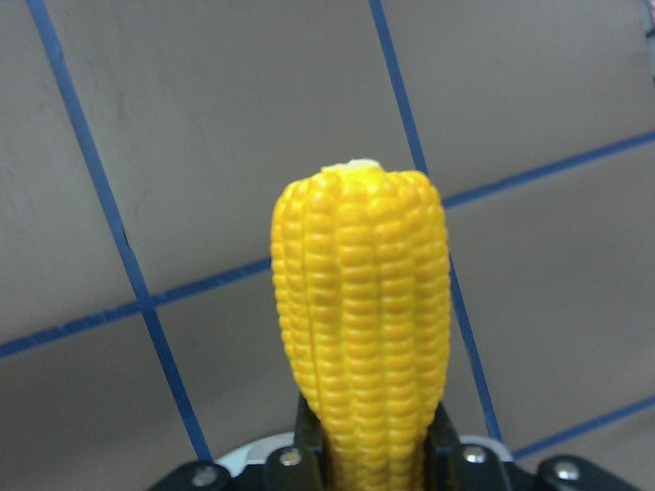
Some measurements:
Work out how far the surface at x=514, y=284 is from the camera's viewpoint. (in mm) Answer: 367
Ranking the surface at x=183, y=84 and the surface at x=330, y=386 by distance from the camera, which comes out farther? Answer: surface at x=183, y=84
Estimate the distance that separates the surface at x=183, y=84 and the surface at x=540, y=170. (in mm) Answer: 271
